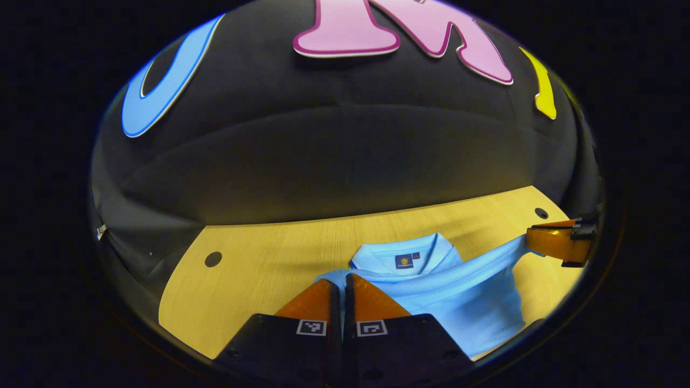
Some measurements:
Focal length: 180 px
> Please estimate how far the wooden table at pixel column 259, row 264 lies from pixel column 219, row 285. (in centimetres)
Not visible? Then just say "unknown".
Between the wooden table at pixel column 259, row 264 and pixel column 219, row 285, the distance is 10.3 centimetres.
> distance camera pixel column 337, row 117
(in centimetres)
The range from the camera to pixel column 337, row 117 is 18.8 centimetres.
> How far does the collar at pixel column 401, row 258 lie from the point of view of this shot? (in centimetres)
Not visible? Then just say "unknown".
The range from the camera to the collar at pixel column 401, row 258 is 26.0 centimetres.
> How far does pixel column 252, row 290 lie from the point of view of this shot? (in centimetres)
From where the picture was taken, pixel column 252, row 290 is about 21.7 centimetres away.
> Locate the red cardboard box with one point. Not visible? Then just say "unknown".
unknown
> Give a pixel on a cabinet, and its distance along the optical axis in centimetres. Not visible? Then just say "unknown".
unknown
